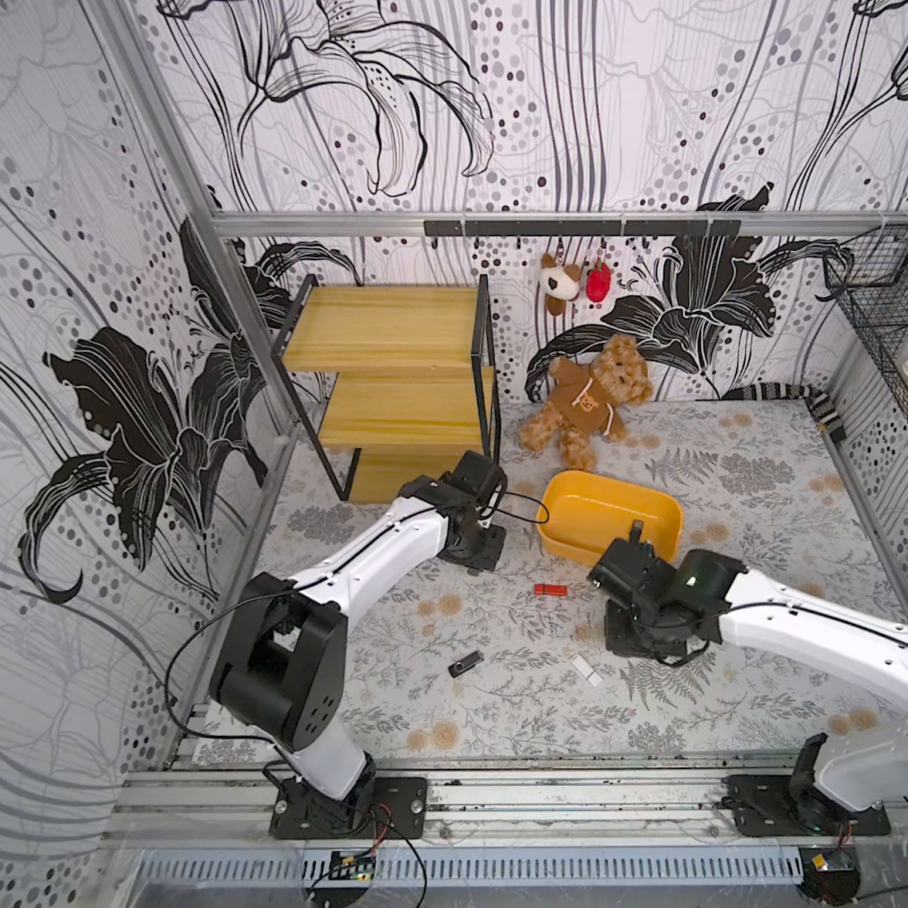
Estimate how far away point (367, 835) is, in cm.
73.0
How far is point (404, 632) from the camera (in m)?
0.918
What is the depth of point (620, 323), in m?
1.121
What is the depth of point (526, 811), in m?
0.766
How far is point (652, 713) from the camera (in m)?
0.833
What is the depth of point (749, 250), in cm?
101.0
